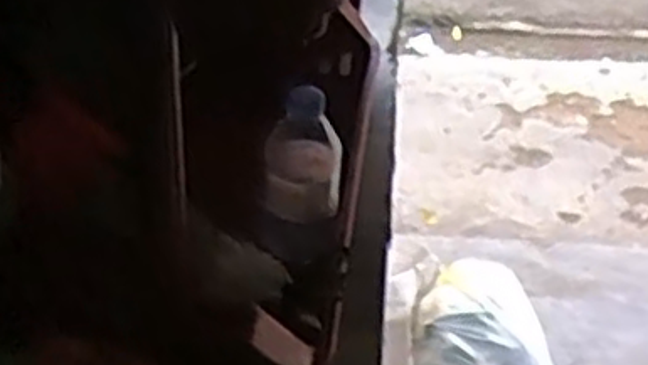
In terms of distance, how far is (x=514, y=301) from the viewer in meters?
2.023

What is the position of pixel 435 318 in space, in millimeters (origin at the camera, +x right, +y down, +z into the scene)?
(193, 237, 1830)

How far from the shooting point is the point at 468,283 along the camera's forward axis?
1.969 metres

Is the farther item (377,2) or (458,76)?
(458,76)

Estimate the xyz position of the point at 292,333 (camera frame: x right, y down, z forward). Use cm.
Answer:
(-2.0, 9.6, 66.9)

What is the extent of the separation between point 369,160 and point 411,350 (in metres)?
0.913

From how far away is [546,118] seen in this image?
269.3 cm

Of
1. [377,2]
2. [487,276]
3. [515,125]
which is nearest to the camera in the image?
[377,2]

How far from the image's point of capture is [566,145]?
2.580 m

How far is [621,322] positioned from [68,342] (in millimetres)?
1606

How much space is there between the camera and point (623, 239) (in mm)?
2266

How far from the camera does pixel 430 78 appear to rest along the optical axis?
9.319ft

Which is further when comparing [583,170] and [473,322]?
[583,170]

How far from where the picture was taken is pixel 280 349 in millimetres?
655

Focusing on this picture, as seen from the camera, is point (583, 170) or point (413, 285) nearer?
point (413, 285)

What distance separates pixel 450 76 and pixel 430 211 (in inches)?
24.59

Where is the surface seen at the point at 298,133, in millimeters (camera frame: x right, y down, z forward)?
(-19, -37, 791)

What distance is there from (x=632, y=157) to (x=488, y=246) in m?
0.569

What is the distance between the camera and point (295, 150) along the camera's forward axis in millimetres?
795

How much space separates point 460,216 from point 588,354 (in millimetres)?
539

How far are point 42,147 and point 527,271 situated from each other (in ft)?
4.820

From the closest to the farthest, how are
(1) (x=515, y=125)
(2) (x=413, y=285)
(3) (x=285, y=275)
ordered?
(3) (x=285, y=275) < (2) (x=413, y=285) < (1) (x=515, y=125)

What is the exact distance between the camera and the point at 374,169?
0.904 m
